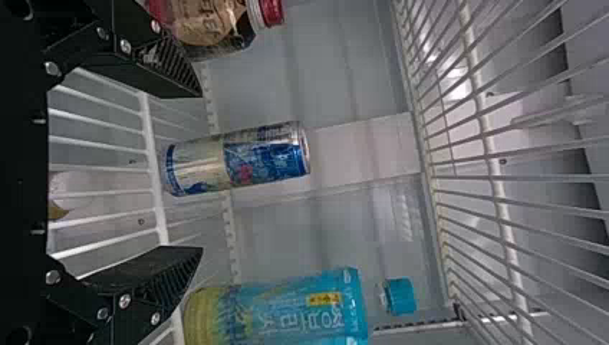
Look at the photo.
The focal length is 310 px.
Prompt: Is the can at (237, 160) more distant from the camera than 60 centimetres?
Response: no

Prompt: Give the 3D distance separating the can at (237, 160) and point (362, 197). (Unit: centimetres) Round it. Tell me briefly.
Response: Straight-line distance, the can at (237, 160) to point (362, 197): 23 centimetres.

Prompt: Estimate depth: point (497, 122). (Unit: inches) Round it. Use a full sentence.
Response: Point (497, 122) has a depth from the camera of 16 inches.

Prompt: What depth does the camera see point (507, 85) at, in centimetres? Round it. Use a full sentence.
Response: The distance from the camera to point (507, 85) is 42 centimetres.

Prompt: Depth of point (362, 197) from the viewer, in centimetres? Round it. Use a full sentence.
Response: Measured from the camera, point (362, 197) is 45 centimetres away.

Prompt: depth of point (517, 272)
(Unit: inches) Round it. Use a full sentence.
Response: The camera is separated from point (517, 272) by 10 inches.

